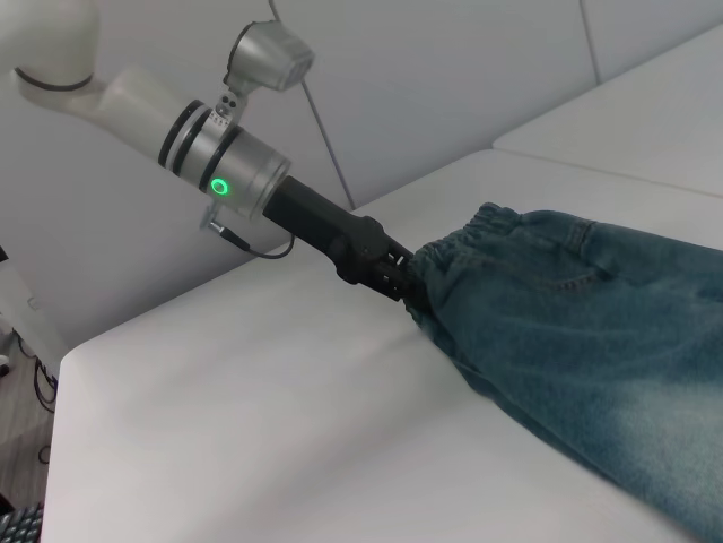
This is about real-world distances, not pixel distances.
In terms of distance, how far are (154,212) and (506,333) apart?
18.56 inches

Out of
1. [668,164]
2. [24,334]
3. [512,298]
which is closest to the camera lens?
[512,298]

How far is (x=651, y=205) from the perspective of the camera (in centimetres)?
59.1

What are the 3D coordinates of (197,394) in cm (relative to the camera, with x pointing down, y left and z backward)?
(10.4, 14.7, -59.0)

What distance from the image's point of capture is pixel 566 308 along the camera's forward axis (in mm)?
491

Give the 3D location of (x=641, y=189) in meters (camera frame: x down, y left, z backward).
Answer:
(-0.076, -0.248, -0.626)

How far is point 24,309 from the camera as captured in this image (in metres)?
1.487

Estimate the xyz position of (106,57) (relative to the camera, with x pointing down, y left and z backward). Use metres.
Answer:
(-0.224, 0.271, -0.718)

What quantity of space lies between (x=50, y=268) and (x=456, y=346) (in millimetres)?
503

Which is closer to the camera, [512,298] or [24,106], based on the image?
[512,298]

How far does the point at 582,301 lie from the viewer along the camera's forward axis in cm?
49.2

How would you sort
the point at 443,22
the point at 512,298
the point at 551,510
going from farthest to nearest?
the point at 443,22, the point at 512,298, the point at 551,510

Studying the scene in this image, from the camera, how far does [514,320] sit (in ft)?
1.618

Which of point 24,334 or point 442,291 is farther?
point 24,334

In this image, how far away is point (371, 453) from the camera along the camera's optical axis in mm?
436

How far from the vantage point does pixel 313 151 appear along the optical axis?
825 millimetres

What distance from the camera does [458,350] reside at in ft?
1.626

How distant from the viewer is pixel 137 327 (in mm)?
783

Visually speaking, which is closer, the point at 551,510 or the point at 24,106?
the point at 551,510

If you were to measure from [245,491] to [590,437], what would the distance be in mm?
220

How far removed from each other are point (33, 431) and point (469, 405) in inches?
80.41

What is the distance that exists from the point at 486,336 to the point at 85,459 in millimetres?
340

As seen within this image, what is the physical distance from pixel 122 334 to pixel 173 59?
0.310 metres
